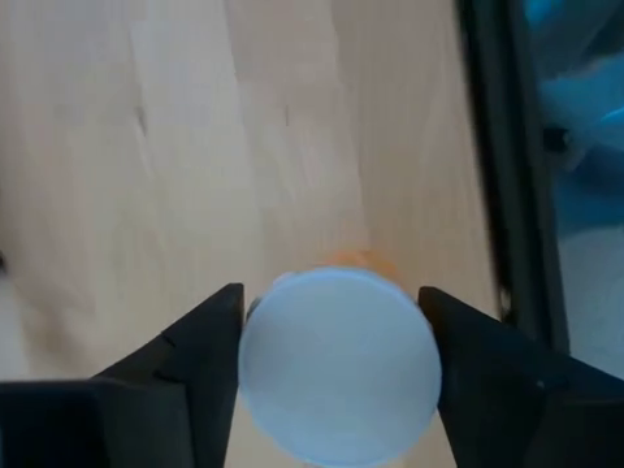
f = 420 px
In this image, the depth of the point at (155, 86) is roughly 7.7 inches.
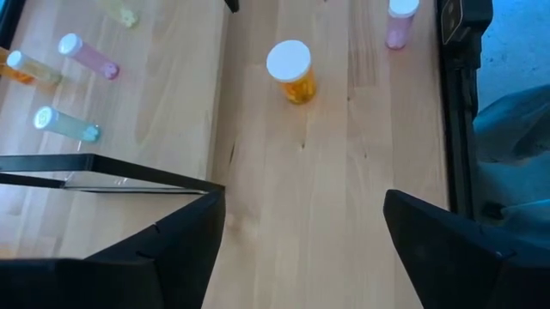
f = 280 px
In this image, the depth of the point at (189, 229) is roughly 2.9 inches.
